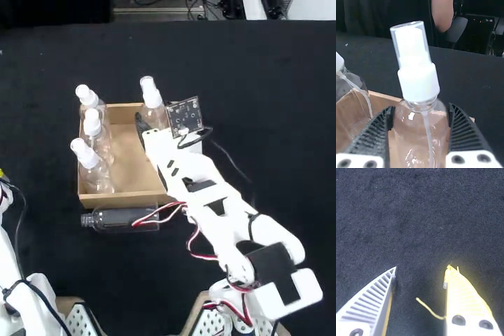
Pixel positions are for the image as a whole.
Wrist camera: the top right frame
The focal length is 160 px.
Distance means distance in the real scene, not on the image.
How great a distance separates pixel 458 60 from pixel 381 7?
0.218 m

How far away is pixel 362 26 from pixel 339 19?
2.30 inches

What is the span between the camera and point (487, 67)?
0.281m

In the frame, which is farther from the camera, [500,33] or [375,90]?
[500,33]

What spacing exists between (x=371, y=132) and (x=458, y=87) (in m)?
0.182

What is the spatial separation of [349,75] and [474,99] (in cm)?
17.4

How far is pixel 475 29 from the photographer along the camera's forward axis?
140.2cm

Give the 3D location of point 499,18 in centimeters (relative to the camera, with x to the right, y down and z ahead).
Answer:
(67.0, -55.2, 132.6)

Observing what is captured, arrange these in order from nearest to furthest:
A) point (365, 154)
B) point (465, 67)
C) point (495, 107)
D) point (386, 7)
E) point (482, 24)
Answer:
point (365, 154) < point (495, 107) < point (465, 67) < point (386, 7) < point (482, 24)

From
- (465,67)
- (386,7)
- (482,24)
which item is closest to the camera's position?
(465,67)

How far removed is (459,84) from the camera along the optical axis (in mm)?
256

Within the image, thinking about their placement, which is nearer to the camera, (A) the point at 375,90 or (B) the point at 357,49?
(A) the point at 375,90

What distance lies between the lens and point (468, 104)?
22.9cm

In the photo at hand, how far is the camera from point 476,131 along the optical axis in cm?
9.3

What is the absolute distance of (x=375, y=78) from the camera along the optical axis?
0.887ft

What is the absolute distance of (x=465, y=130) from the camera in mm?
96

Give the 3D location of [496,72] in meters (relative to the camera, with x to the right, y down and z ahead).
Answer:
(0.132, -0.020, 0.271)

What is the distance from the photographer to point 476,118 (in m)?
0.212

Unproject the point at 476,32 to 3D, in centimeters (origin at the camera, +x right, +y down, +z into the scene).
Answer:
(50.6, -46.0, 140.2)

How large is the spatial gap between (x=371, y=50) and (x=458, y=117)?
26.8cm

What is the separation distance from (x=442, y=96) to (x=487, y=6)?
53.82 inches

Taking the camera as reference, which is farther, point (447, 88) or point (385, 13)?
point (385, 13)

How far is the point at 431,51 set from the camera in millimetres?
324
